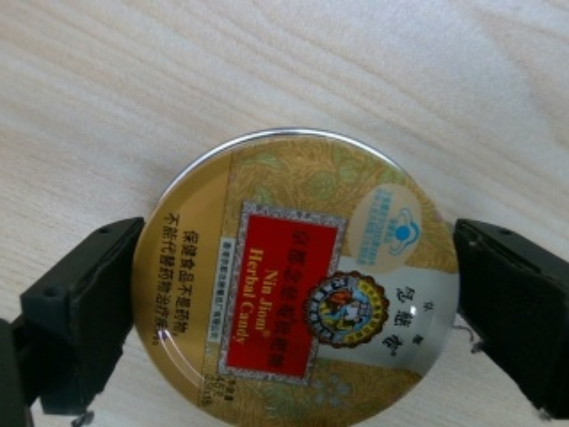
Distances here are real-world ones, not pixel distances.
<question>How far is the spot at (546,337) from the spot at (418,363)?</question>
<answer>Just about 0.024 meters.</answer>
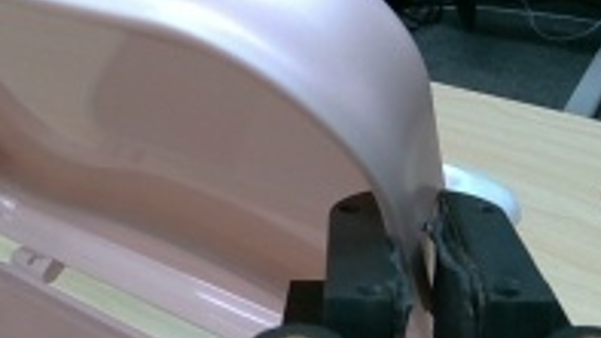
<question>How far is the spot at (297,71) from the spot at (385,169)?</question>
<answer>Just about 0.018 meters.</answer>
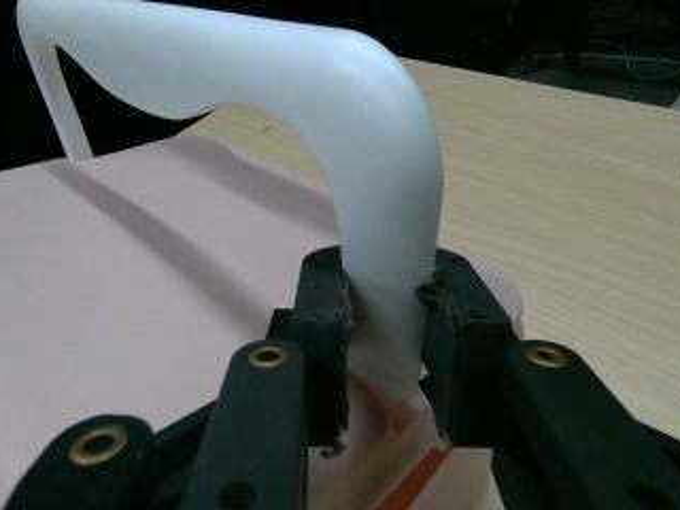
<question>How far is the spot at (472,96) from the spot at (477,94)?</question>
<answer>Just about 0.008 meters.</answer>
